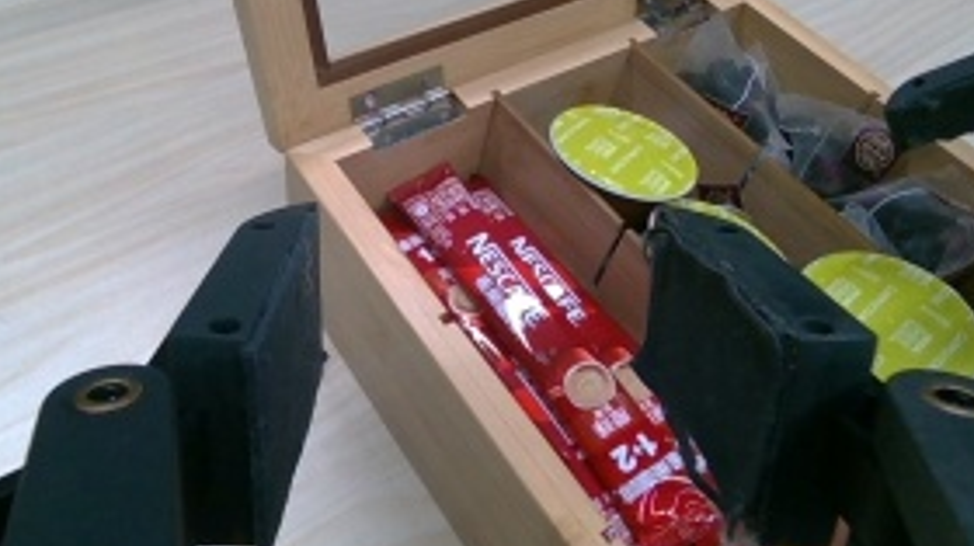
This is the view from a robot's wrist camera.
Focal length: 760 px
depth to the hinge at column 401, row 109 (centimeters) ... 26.5
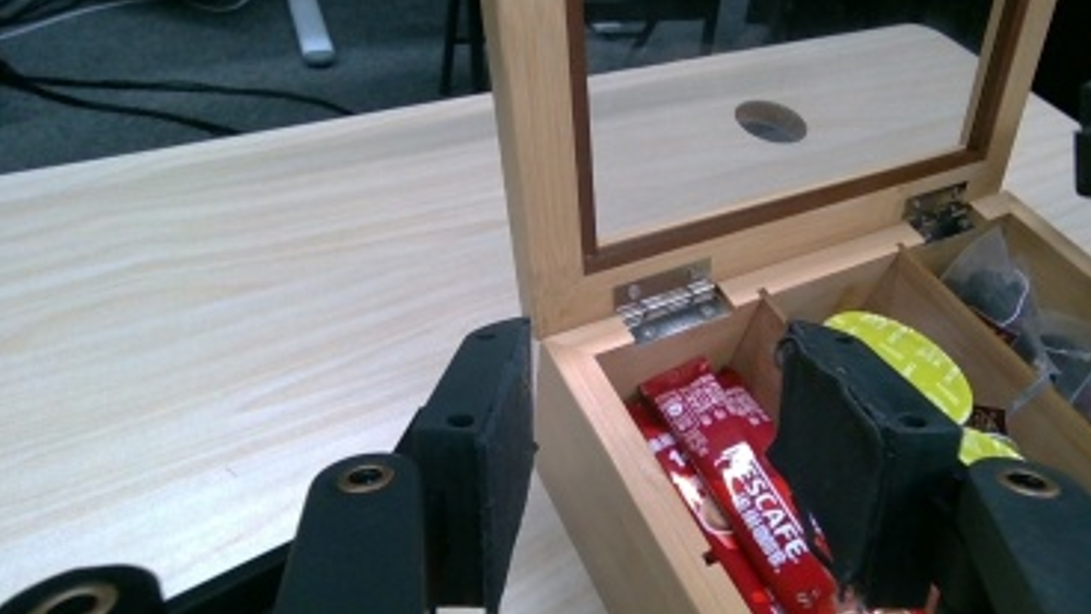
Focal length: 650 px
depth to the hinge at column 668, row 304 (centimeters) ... 21.5
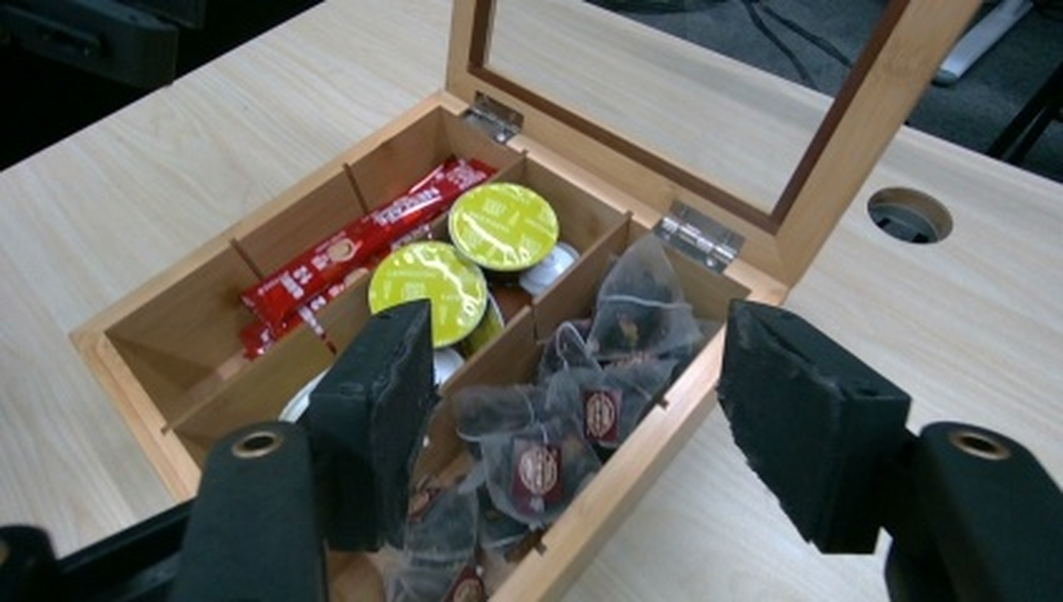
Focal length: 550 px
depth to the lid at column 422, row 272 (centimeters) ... 25.4
